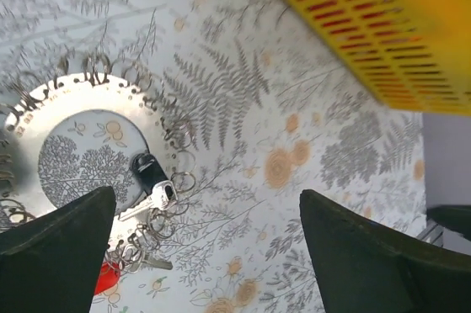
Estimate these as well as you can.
Distance from the claw tips to the red tag at (109, 275) is estimated at 6.3 inches.
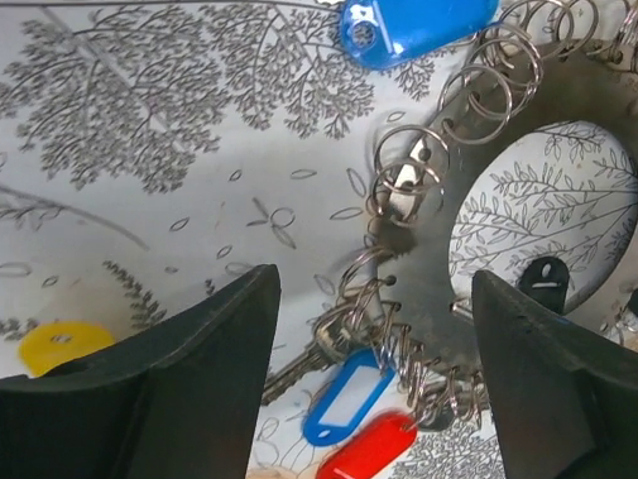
Distance from the claw tips to the small blue tag at (440, 0) is estimated at 3.2 inches.
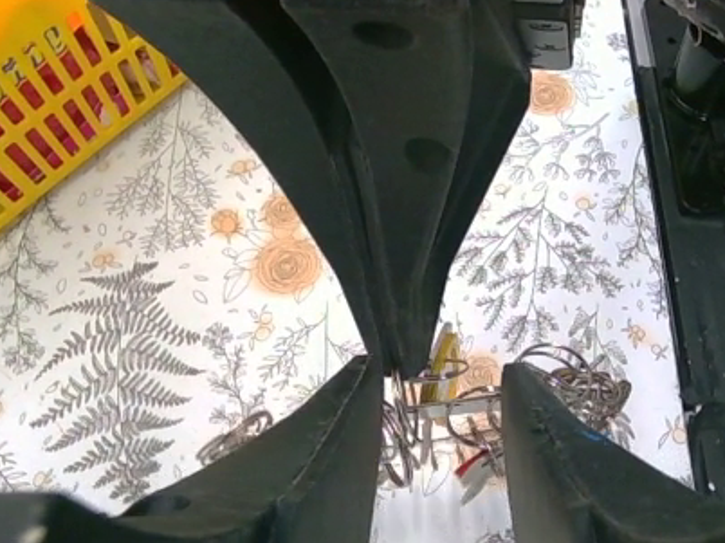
Distance from the claw tips to the yellow basket at (13, 80) is estimated at 14.8 inches.
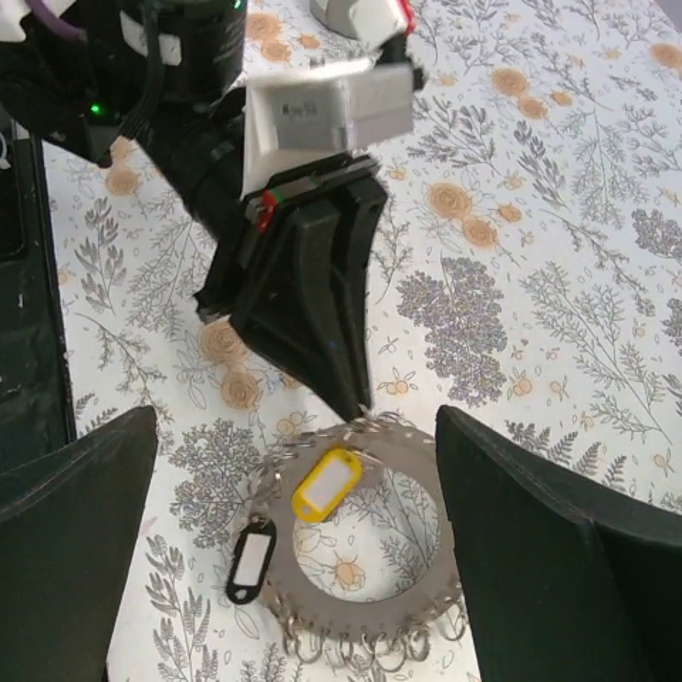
Distance from the claw tips to the yellow key at (337, 472) is estimated at 8.1 inches.
